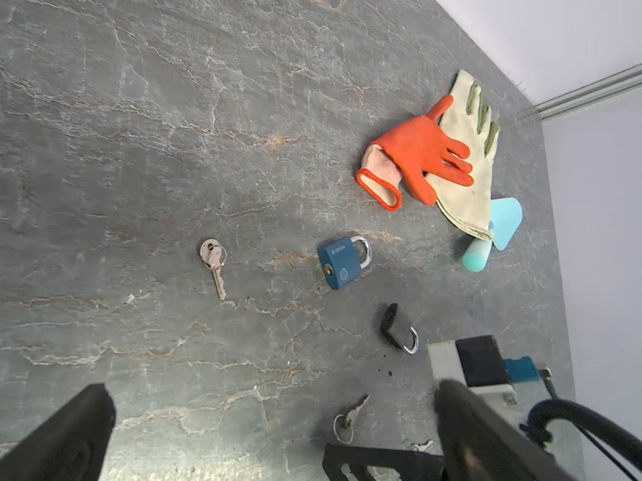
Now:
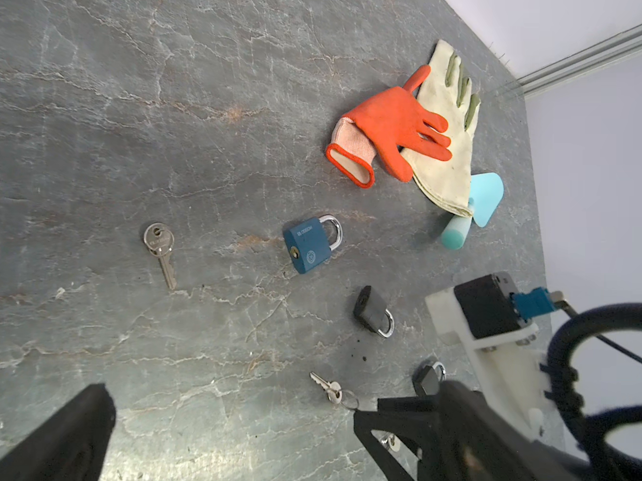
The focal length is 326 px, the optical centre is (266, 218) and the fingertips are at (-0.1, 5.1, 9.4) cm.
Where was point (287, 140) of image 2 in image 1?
[322, 164]
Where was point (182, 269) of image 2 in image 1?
[230, 282]
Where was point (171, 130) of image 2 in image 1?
[223, 155]
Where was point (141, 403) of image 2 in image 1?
[194, 402]
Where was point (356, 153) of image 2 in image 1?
[384, 177]
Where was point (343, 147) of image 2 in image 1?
[372, 172]
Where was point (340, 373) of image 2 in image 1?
[368, 386]
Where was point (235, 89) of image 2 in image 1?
[277, 119]
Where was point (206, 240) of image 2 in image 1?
[251, 255]
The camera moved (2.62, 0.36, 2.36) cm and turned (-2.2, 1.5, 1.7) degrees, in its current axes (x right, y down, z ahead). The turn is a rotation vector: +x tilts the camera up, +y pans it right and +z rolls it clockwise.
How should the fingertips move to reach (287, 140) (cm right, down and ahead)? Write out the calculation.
In image 1: (322, 164)
Lens distortion: small
Without the rotation = (322, 164) rotated by (2.2, -1.5, -1.7) degrees = (312, 150)
Parallax in x = 312 - 287 = 25 px
Pixels from centre = 312 - 266 = 46 px
Depth = (focal length * move right - pixels from centre * move ahead) / parallax = (326 * 2.62 - 46 * 2.36) / 25 = (854.12 - 108.56) / 25 = 745.56 / 25 = 29.8 cm
Right of the camera ≈ 1.9 cm
Down from the camera ≈ -6.7 cm
From the fingertips = (right, down, depth) - fingertips = (1.9, -6.7, 29.8) - (-0.1, 5.1, 9.4) = (2.0, -11.8, 20.4) cm
Would the fingertips close on that exact spot? no
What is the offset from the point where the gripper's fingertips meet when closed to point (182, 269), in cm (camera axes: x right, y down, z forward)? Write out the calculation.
In image 1: (230, 282)
Lens distortion: small
Without the rotation = (230, 282) rotated by (2.2, -1.5, -1.7) degrees = (223, 270)
Parallax in x = 223 - 182 = 41 px
Pixels from centre = 223 - 266 = -43 px
Depth = (focal length * move right - pixels from centre * move ahead) / parallax = (326 * 2.62 - (-43) * 2.36) / 41 = (854.12 - (-101.48)) / 41 = 955.6 / 41 = 23.3 cm
Right of the camera ≈ -6.0 cm
Down from the camera ≈ 3.4 cm
From the fingertips = (right, down, depth) - fingertips = (-6.0, 3.4, 23.3) - (-0.1, 5.1, 9.4) = (-5.9, -1.7, 13.9) cm
Would the fingertips close on that exact spot? no
